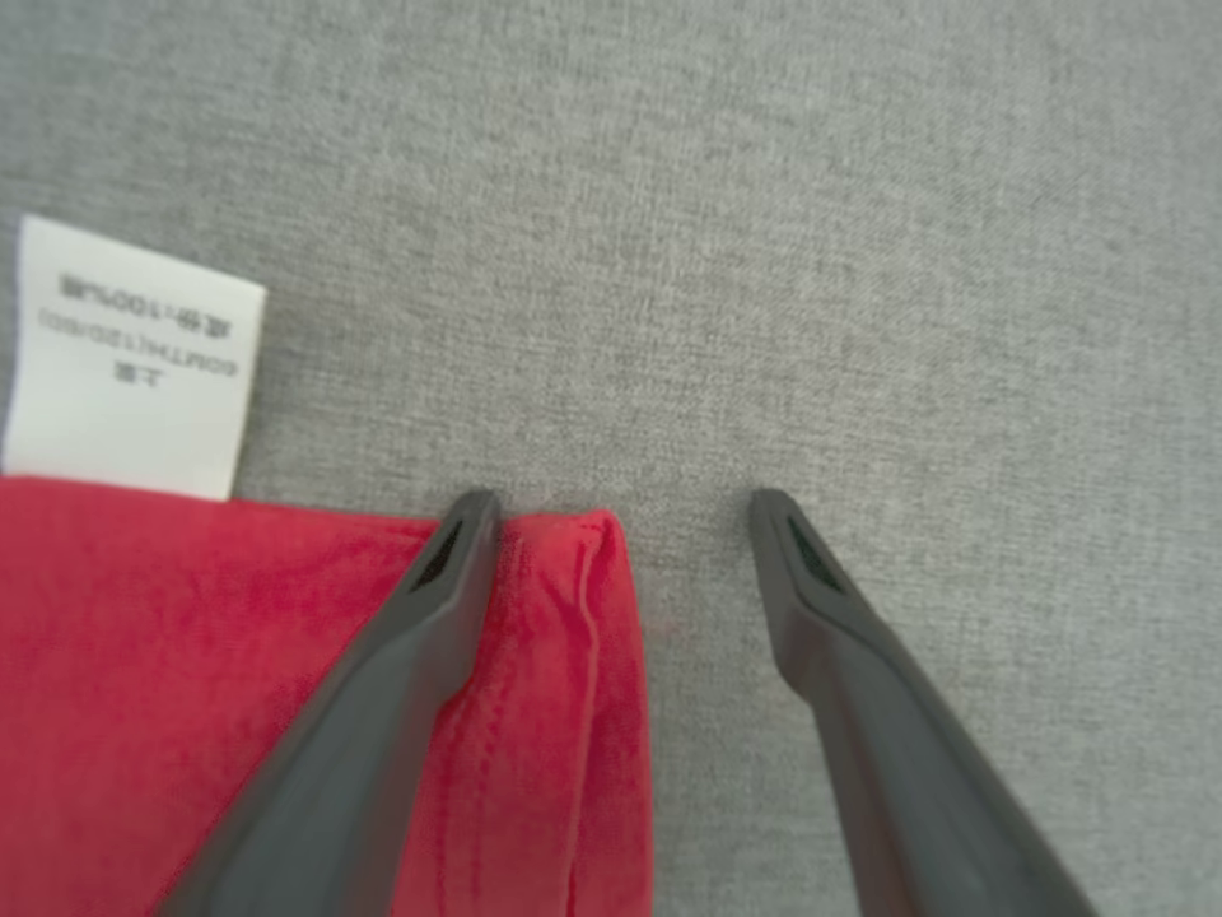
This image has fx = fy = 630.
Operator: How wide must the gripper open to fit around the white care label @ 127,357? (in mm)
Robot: about 29 millimetres
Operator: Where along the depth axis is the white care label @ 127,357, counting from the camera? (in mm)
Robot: about 79 millimetres
